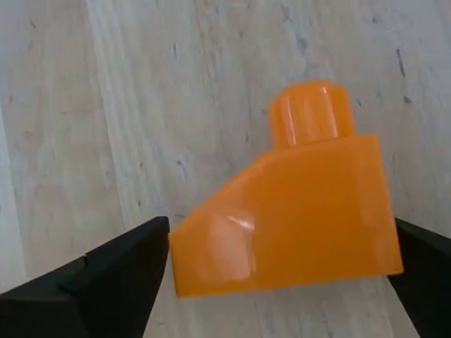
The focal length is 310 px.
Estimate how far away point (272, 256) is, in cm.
8.5
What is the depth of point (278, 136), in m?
0.095
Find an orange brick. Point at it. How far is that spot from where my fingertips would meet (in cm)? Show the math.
Where the fingertips would meet: pixel (270, 225), depth ~ 11.0 cm
Orange brick: pixel (291, 221), depth ~ 8.5 cm
Forward = object depth - fingertip depth = 8.5 - 11.0 = -2.5 cm
Right of the fingertips ~ 0.4 cm
Down from the fingertips ~ -0.5 cm
Distance = sqrt(forward**2 + right**2 + down**2) = sqrt((-2.5)**2 + 0.4**2 + (-0.5)**2) = 2.6 cm
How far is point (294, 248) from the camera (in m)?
0.084
